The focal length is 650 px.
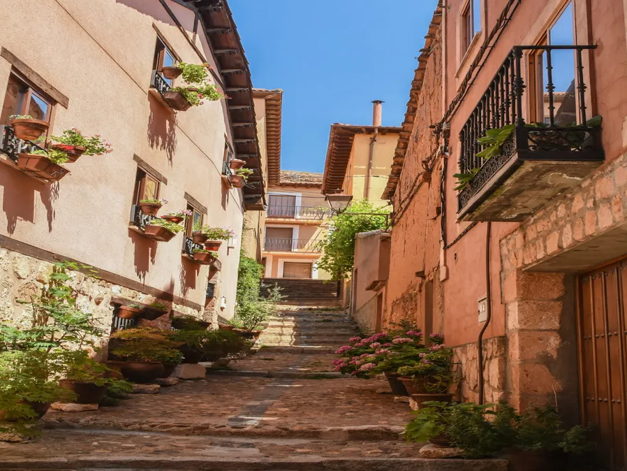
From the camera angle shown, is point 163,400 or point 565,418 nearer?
point 565,418

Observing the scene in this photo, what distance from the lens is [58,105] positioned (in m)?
7.99

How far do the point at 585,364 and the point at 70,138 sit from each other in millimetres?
6050

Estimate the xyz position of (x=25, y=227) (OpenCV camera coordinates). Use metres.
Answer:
(-3.23, -0.09, 7.34)

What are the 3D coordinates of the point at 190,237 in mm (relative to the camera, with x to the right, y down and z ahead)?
(-2506, 50, 13343)

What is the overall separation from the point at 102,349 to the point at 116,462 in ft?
15.2

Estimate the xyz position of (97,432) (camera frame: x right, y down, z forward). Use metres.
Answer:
(-2.19, 1.99, 6.61)

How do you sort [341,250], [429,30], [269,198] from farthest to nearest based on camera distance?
[269,198], [341,250], [429,30]

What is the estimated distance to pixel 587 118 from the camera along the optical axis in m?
4.76

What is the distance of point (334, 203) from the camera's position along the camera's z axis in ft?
61.2

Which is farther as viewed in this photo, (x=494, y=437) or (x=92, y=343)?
(x=92, y=343)

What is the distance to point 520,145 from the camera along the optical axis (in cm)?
454

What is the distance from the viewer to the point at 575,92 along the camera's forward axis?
5038 mm

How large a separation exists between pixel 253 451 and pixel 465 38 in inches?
252

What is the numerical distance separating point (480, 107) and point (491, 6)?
205cm

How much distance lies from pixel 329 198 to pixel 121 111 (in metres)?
9.24

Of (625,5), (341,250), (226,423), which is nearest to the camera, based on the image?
(625,5)

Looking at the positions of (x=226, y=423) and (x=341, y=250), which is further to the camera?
(x=341, y=250)

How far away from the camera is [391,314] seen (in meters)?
14.7

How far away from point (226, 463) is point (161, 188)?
7.13 meters

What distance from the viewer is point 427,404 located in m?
6.33

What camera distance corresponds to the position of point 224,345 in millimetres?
12257

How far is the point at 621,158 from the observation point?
4.21 m
